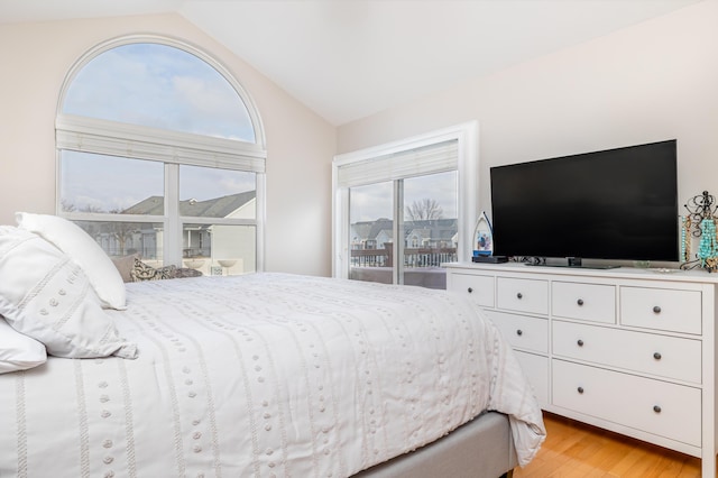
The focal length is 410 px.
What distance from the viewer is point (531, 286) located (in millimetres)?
2482

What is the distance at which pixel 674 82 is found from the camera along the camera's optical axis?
237 cm

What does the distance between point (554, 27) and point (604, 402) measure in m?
2.28

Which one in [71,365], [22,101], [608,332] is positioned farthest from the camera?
[22,101]

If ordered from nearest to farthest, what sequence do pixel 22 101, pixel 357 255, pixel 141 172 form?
pixel 22 101 → pixel 141 172 → pixel 357 255

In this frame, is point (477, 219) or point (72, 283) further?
point (477, 219)

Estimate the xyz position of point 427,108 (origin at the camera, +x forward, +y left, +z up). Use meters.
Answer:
(3.74, -0.62, 1.18)

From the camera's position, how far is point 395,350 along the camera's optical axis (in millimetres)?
1287

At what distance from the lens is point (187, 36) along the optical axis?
3791mm

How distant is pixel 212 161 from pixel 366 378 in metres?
3.31

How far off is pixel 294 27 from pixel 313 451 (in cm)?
333

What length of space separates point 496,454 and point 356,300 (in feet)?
2.54

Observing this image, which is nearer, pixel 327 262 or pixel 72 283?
pixel 72 283

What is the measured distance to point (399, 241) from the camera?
13.4ft

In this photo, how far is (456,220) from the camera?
11.7ft

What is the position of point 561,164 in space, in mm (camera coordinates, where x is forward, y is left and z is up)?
(2605, -1276, 470)

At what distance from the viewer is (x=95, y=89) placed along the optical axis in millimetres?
3385

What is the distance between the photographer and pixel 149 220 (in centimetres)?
361

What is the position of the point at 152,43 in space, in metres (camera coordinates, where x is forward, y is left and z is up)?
(3.65, 1.83, 1.73)

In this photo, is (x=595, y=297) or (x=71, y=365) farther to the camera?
(x=595, y=297)

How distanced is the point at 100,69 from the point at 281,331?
340 centimetres

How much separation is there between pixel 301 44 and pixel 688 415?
3.65 m

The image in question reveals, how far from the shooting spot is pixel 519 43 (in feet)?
9.48
